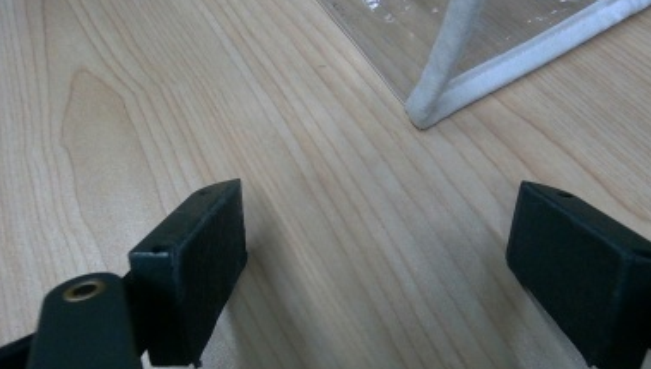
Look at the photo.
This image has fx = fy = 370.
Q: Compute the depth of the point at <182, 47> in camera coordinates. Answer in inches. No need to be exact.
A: approximately 6 inches
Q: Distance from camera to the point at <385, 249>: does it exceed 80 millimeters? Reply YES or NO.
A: YES
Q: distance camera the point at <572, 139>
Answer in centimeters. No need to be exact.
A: approximately 12 centimeters
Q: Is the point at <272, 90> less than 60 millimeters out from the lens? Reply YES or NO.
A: NO
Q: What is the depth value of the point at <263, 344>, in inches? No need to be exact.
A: approximately 4 inches
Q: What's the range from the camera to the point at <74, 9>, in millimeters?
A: approximately 161 millimeters
